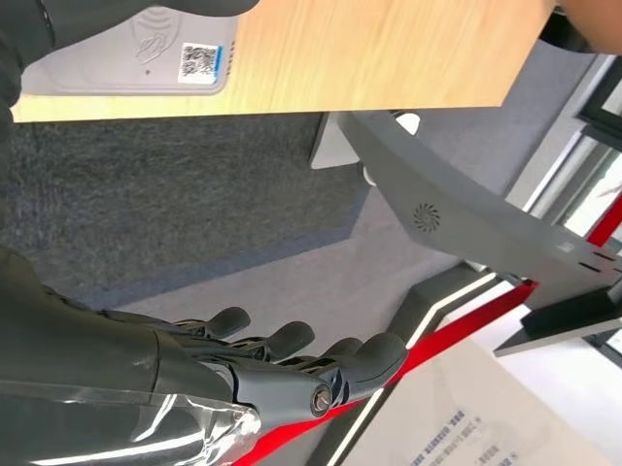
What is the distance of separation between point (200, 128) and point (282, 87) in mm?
958

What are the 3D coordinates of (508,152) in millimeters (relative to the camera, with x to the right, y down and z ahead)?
(1387, -563, 2998)

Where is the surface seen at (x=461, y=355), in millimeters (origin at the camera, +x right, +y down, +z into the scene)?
(1141, 939, 3219)

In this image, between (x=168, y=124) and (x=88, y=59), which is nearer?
(x=88, y=59)

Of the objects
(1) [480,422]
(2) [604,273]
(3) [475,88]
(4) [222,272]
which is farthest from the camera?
(1) [480,422]

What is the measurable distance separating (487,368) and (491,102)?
9.719ft

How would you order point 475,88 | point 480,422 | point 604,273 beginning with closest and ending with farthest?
point 475,88, point 604,273, point 480,422

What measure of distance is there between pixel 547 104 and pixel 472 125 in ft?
2.980

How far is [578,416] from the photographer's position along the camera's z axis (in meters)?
2.863

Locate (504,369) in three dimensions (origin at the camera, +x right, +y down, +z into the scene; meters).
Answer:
(1.377, 0.975, 3.011)

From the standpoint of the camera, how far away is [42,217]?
1.081 meters

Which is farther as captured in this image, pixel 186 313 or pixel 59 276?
pixel 186 313

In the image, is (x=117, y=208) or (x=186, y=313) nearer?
(x=117, y=208)

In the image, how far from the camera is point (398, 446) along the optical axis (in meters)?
3.686

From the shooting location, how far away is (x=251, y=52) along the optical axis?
0.960 ft

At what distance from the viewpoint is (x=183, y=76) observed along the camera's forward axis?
24.0cm

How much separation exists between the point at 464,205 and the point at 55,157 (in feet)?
3.594

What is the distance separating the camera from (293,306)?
231.1 centimetres

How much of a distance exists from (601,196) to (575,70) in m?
1.454

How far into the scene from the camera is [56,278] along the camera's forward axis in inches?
48.26

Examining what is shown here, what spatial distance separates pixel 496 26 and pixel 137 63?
0.405 m

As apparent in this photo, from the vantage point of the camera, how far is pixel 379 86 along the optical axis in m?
0.404

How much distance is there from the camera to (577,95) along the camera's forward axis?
3.112m
